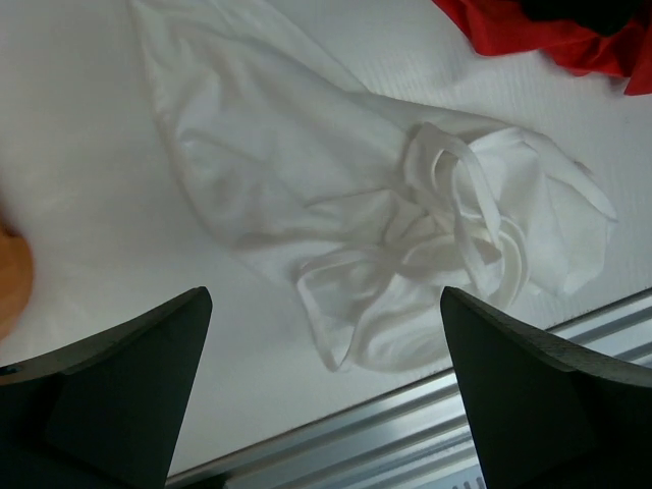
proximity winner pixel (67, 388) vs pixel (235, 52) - Pixel (67, 388).
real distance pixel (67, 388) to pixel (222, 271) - 0.193 m.
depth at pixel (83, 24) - 0.217 m.
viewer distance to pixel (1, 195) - 0.239 m.
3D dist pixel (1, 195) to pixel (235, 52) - 0.166 m.
